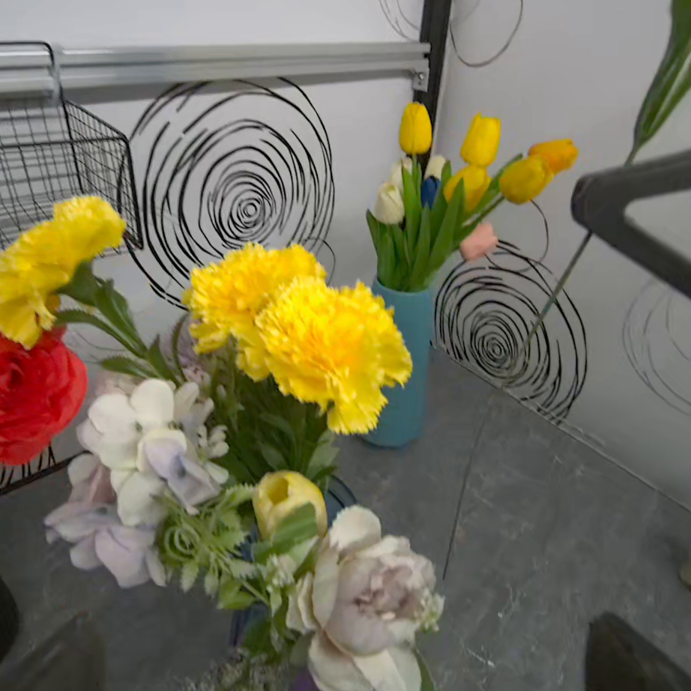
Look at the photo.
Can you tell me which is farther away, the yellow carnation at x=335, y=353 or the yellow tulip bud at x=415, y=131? The yellow tulip bud lies farther out.
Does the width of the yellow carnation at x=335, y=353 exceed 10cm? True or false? False.
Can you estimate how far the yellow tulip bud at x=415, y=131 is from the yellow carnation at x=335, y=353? Roughly 36.9cm in a straight line.
